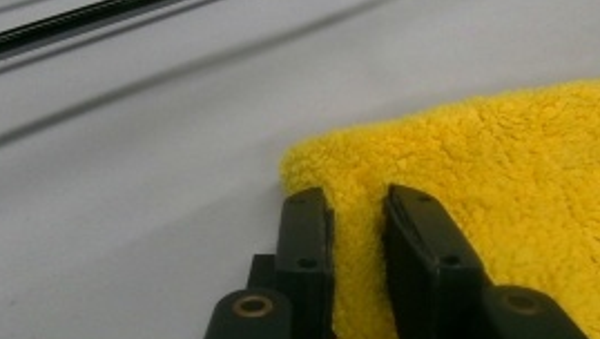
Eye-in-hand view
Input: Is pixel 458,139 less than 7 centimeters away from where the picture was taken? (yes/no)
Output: No.
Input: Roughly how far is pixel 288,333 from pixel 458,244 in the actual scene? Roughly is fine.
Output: The vector from pixel 288,333 to pixel 458,244 has a length of 3 centimeters.
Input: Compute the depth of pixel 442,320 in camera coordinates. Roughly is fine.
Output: Along the camera's viewing axis, pixel 442,320 is 7 centimeters out.
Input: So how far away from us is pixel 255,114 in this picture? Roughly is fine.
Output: Along the camera's viewing axis, pixel 255,114 is 13 centimeters out.
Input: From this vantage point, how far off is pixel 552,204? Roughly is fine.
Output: The depth of pixel 552,204 is 10 centimeters.
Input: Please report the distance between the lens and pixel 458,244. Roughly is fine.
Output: In camera coordinates, pixel 458,244 has a depth of 7 centimeters.
